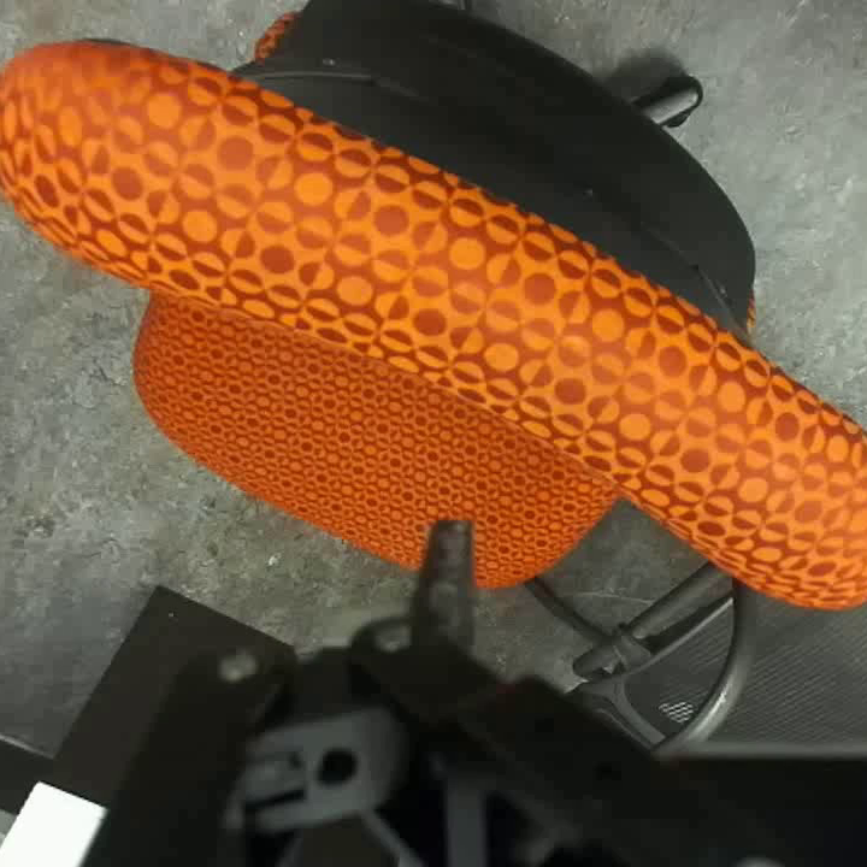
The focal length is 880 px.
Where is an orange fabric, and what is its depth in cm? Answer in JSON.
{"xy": [226, 200], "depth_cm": 32.1}
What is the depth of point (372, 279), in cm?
32.8
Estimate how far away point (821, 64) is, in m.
1.128
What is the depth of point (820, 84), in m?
1.142
